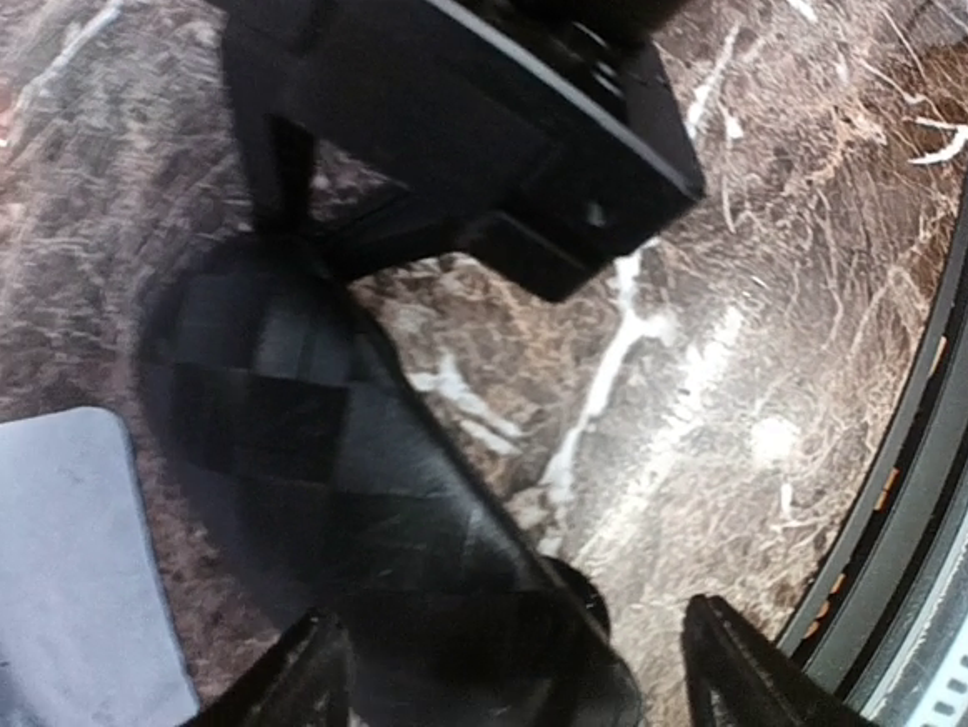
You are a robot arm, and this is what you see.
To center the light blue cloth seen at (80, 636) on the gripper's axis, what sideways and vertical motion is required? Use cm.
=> left: 14.4 cm; down: 6.1 cm
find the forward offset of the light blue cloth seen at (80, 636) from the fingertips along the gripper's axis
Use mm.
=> about 18 mm
